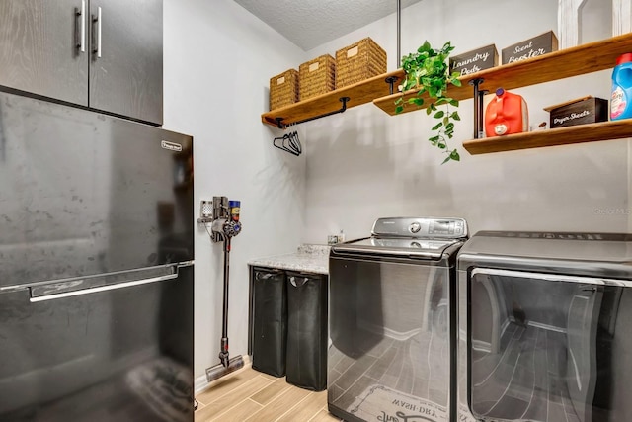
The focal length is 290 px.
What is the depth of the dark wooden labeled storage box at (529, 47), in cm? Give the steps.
Endpoints: (500, 59), (557, 39)
Real size ~ 34.3 cm
Size in pixels = sqrt((557 - 500)**2 + (59 - 39)**2) = 60 px
Depth = focal length * real size / size in pixels = 290 * 34.3 / 60 = 165.8 cm
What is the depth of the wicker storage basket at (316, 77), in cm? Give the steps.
Endpoints: (331, 56), (300, 101)
Real size ~ 43.7 cm
Size in pixels = sqrt((331 - 300)**2 + (101 - 56)**2) = 55 px
Depth = focal length * real size / size in pixels = 290 * 43.7 / 55 = 230.4 cm
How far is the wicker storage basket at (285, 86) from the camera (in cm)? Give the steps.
Endpoints: (295, 69), (270, 110)
Real size ~ 40.8 cm
Size in pixels = sqrt((295 - 270)**2 + (110 - 69)**2) = 48 px
Depth = focal length * real size / size in pixels = 290 * 40.8 / 48 = 246.5 cm
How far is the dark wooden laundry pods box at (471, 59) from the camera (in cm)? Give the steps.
Endpoints: (449, 69), (498, 54)
Real size ~ 31.5 cm
Size in pixels = sqrt((498 - 449)**2 + (69 - 54)**2) = 51 px
Depth = focal length * real size / size in pixels = 290 * 31.5 / 51 = 179.1 cm
